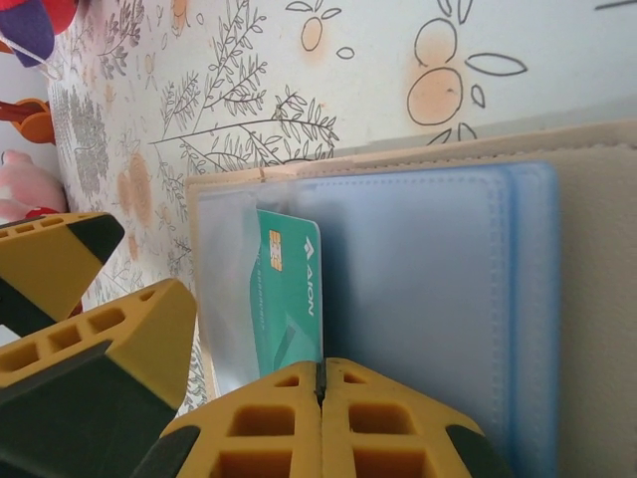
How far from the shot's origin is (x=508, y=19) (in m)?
0.07

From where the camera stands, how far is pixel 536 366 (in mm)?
64

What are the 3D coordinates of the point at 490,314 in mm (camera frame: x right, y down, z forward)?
(30, 13, 68)

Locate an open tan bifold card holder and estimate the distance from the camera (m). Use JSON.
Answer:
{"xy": [587, 299], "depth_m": 0.062}

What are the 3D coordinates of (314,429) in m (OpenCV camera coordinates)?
(-0.001, 0.031, 0.062)

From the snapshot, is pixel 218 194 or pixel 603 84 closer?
pixel 603 84

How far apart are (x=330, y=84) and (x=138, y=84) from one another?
6.38 inches

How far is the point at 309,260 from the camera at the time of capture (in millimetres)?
95

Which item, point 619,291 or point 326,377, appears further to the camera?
point 326,377

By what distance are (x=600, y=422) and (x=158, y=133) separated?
0.21m

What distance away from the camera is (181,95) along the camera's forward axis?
173 mm

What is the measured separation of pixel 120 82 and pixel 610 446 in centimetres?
28.0

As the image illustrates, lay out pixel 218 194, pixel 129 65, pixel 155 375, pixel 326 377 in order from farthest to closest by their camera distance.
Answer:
pixel 129 65, pixel 218 194, pixel 155 375, pixel 326 377

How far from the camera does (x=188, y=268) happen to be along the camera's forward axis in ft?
0.65

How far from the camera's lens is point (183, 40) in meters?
0.16

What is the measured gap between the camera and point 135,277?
0.29m

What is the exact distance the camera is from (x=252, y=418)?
0.236 feet

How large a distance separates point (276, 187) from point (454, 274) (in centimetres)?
6.6
